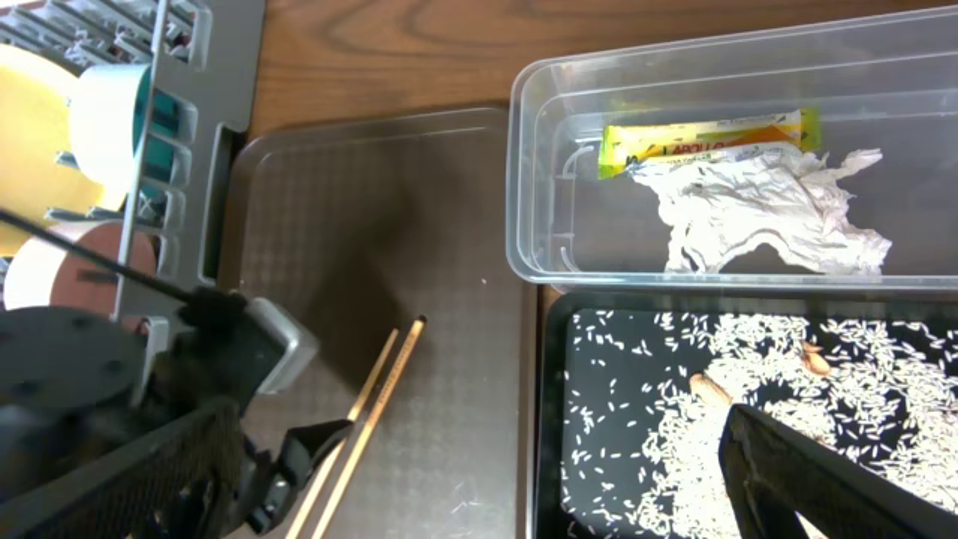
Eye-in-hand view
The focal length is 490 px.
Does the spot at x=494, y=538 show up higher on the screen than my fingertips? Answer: no
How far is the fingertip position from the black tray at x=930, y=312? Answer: roughly 33.6 cm
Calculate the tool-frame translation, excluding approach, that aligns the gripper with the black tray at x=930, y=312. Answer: right by 27.3 cm, down by 7.3 cm
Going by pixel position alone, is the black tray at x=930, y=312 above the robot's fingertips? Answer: yes
